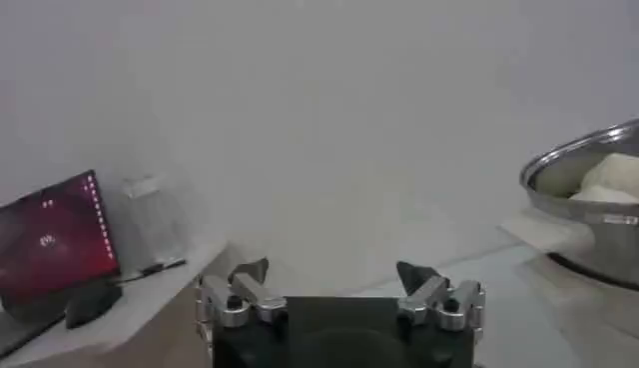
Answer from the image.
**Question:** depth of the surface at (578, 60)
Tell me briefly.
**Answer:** 57.5cm or so.

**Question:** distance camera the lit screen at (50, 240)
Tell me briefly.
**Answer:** Approximately 79.0cm.

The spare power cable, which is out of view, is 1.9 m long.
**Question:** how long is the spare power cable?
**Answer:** 1.9 m

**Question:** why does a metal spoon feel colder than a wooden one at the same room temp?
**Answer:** Metal conducts heat away from your hand faster than wood does.

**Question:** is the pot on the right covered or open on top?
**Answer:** It's open on top, with pale items visible inside.

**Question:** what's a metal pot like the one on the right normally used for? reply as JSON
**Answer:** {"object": "metal pot", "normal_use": "cooking or holding food"}

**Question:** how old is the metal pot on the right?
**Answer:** Can't tell from the photo

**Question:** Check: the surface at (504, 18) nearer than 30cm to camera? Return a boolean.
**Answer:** false

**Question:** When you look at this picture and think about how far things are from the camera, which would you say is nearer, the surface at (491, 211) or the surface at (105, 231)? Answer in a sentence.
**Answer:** The surface at (491, 211) sits closer.

